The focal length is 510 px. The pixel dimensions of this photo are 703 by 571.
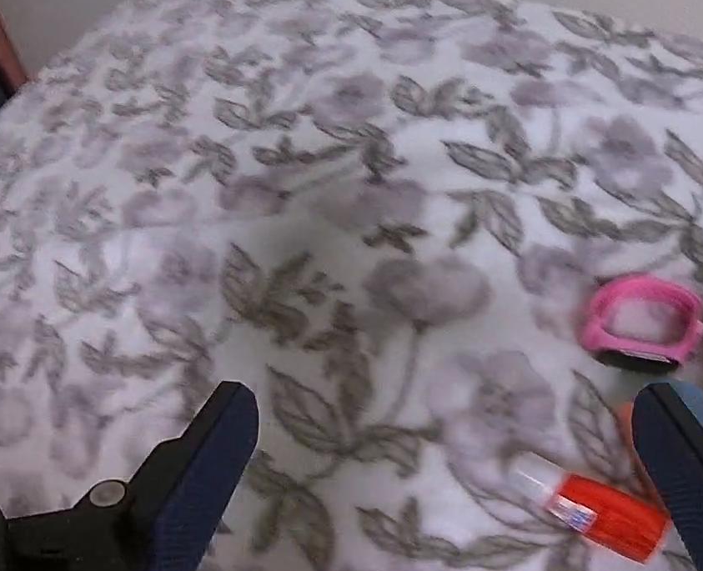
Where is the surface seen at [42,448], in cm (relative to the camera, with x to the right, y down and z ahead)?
(-20.0, 10.4, 27.1)

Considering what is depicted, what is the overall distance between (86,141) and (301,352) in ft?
1.09

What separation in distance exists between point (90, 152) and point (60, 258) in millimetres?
124

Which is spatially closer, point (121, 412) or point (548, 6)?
point (121, 412)

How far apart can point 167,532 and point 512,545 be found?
172mm

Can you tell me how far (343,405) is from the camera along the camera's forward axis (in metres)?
0.25

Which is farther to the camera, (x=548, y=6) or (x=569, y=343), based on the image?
(x=548, y=6)

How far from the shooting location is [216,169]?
0.36 meters

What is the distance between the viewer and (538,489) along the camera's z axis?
19.3cm

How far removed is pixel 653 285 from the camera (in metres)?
0.23

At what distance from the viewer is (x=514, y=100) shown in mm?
337

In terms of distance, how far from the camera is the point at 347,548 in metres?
0.21

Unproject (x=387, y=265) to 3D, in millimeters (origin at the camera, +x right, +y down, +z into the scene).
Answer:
(20, -11, 287)

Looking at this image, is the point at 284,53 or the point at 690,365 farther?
the point at 284,53

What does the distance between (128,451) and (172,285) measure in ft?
0.35

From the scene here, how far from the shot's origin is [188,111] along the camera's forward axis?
1.367ft

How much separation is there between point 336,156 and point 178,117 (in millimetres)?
172

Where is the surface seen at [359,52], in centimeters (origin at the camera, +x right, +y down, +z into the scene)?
(0.1, -19.9, 40.8)

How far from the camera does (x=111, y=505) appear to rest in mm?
75

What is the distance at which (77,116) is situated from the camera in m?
0.47

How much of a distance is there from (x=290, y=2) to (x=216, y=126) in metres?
0.20

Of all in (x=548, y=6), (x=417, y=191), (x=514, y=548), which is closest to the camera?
(x=514, y=548)

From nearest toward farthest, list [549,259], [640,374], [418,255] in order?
[640,374] → [549,259] → [418,255]
